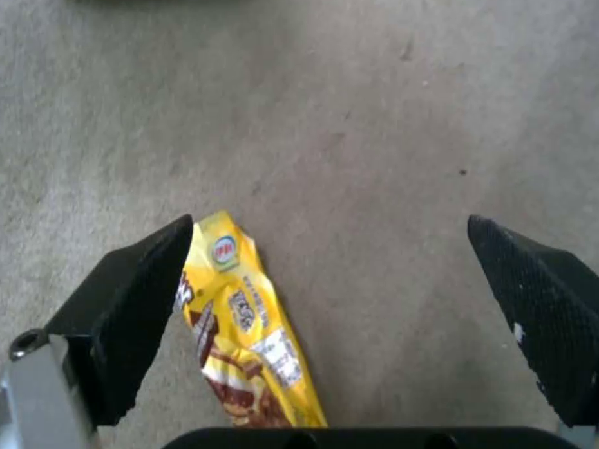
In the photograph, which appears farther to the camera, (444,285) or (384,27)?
(384,27)

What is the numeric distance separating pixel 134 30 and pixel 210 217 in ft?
0.574

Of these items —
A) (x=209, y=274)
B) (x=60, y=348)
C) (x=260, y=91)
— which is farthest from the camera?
(x=260, y=91)

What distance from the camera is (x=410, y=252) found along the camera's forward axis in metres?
0.258

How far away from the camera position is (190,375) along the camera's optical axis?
0.246 meters

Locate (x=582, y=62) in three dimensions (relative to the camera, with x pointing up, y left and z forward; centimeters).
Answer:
(12.3, -28.6, 31.0)

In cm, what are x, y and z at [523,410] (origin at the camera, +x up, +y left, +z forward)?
(-10.5, -16.7, 23.1)

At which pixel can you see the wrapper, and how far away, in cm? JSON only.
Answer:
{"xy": [243, 325], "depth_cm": 23.9}

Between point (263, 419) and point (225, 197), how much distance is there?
0.443ft

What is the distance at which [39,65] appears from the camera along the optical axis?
0.959ft

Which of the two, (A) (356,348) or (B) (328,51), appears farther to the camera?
(B) (328,51)

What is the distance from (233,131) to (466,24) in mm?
252

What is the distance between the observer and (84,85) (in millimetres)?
288

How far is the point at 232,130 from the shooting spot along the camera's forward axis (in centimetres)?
28.0

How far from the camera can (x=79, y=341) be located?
0.068m

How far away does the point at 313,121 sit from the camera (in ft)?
0.933

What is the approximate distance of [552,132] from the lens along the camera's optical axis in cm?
29.0

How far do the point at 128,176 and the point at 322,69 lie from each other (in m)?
0.189
